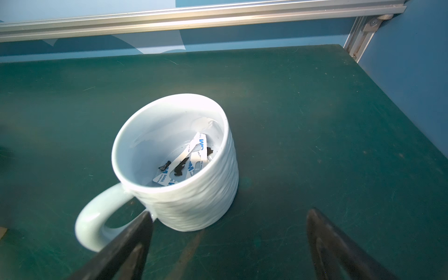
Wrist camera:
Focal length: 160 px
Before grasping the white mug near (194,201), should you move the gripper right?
No.
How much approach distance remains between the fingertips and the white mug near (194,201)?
0.7 in.
